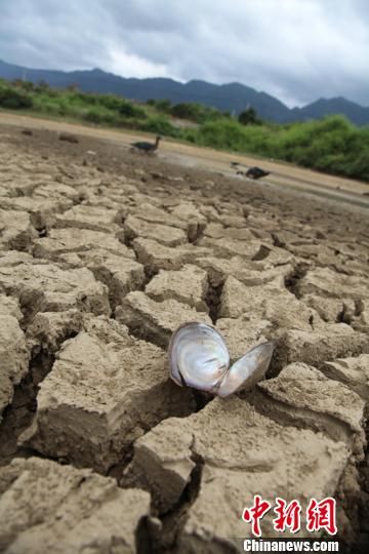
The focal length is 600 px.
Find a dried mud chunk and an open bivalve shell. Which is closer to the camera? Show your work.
Dried mud chunk: pixel (234, 469), depth ≈ 59.5 cm
Open bivalve shell: pixel (213, 361), depth ≈ 70.1 cm
Compare the depths: 59.5 < 70.1
Closer to the camera: dried mud chunk
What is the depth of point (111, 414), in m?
0.638
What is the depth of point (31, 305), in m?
0.862
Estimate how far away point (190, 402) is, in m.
0.717
